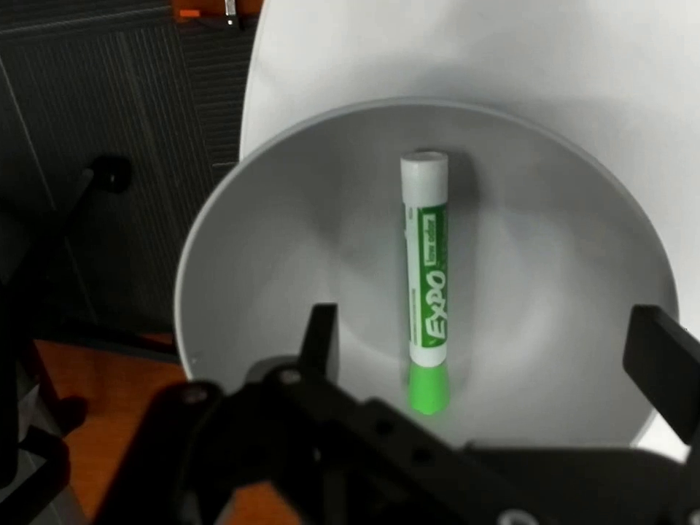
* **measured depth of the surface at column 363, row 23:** 196 mm
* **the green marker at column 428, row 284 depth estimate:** 214 mm
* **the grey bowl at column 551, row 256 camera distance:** 222 mm
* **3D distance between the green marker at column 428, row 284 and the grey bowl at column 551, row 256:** 55 mm
